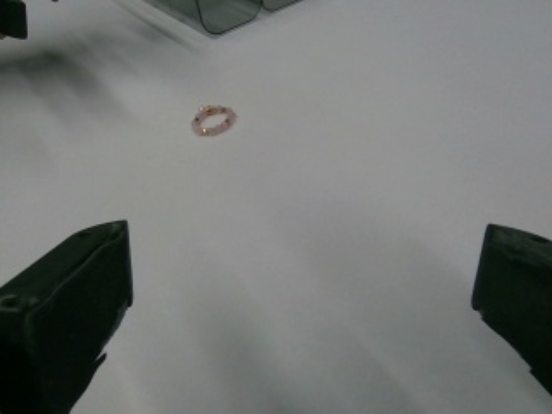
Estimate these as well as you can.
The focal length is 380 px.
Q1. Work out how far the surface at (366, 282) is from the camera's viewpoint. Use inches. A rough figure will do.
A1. about 6 in

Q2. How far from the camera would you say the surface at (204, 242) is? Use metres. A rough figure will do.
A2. about 0.18 m

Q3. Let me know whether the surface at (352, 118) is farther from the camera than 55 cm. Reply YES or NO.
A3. NO

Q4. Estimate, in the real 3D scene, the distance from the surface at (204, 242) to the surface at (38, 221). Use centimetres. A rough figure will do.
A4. about 10 cm

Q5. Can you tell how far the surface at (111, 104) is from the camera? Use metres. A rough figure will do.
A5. about 0.27 m

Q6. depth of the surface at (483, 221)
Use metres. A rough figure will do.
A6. about 0.17 m

